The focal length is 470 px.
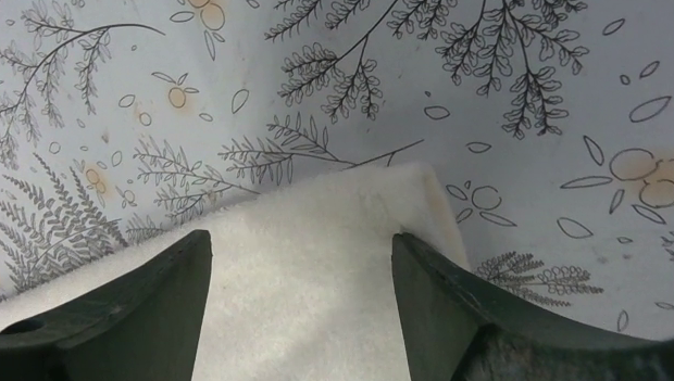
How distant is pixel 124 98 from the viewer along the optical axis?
0.622 feet

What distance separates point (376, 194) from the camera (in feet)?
0.50

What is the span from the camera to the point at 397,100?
0.461ft

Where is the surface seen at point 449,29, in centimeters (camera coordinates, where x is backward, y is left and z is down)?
(-12.6, -3.0, -4.3)

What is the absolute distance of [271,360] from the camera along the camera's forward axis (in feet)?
0.69

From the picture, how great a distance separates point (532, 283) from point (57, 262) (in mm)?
261

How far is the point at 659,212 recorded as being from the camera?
12.4 centimetres

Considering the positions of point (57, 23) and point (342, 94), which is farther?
point (57, 23)

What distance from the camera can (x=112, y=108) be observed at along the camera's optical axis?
0.639ft

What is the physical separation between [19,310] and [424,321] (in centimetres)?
32.0

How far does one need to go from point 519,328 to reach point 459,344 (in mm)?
15

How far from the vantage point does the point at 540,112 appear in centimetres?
12.6

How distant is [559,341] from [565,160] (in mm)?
77

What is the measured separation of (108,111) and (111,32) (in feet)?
0.12

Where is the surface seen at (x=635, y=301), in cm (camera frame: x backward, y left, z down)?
(-13.7, -8.2, 3.1)

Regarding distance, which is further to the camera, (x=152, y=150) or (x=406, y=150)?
(x=152, y=150)

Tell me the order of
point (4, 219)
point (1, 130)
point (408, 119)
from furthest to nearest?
point (4, 219)
point (1, 130)
point (408, 119)

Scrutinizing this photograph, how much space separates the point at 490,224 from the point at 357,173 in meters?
0.04

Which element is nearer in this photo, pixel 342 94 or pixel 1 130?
pixel 342 94

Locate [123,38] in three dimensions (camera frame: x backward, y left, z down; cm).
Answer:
(-17.6, 8.3, -5.9)

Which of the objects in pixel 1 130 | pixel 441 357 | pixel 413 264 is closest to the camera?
pixel 441 357

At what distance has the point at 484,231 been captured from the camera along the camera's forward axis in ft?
0.48

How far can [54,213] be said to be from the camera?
25.2 centimetres
